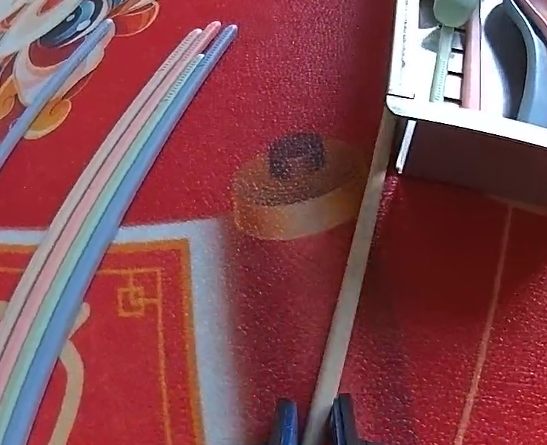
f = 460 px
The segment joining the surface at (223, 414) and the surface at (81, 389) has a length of 4.9 cm.
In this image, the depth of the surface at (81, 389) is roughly 13.2 cm.
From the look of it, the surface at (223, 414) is 12.4 cm from the camera.
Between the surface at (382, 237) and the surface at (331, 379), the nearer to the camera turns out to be the surface at (331, 379).
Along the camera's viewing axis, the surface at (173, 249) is 15.0 cm out.
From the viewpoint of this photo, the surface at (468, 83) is 16.5 cm away.
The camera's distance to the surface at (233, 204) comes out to 15.5 cm.
